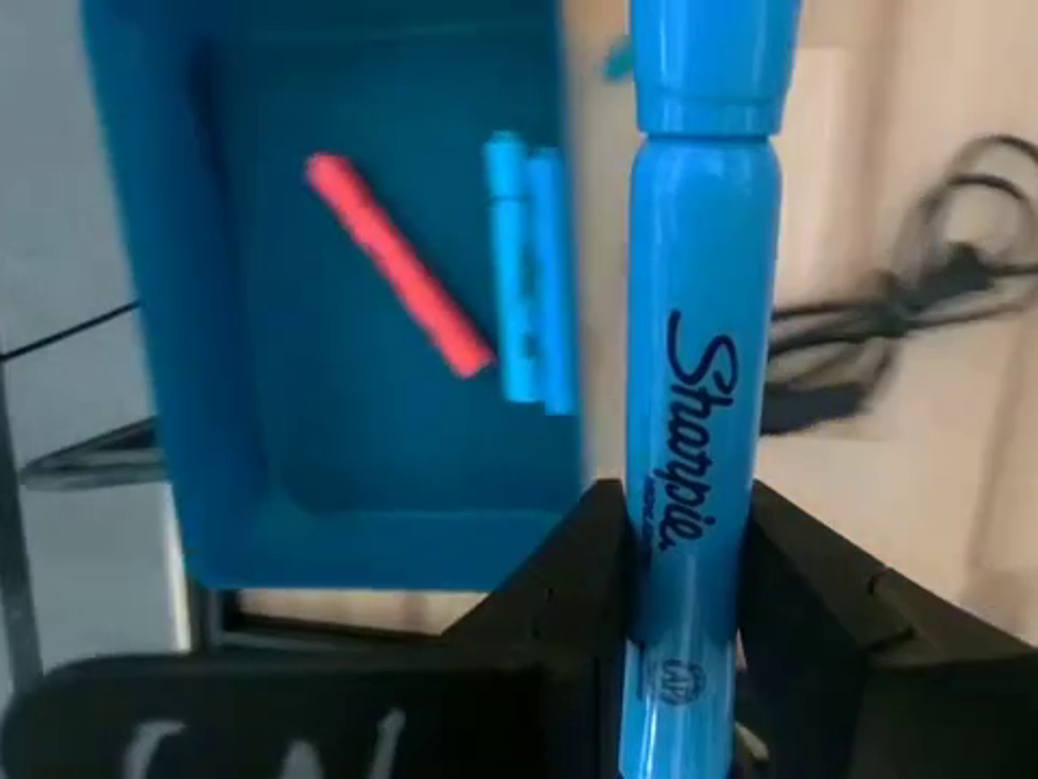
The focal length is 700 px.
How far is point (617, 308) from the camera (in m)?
0.34
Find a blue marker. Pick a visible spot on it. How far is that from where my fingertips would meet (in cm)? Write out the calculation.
Where the fingertips would meet: at (685, 518), depth ≈ 11.0 cm
Blue marker: at (699, 325), depth ≈ 7.6 cm
Ahead = object depth - fingertip depth = 7.6 - 11.0 = -3.4 cm
Right of the fingertips ≈ -0.2 cm
Down from the fingertips ≈ -2.7 cm
Total distance = √(ahead² + right² + down²) = √((-3.4)² + (-0.2)² + (-2.7)²) = 4.3 cm
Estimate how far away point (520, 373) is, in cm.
33.0
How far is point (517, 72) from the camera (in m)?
0.32
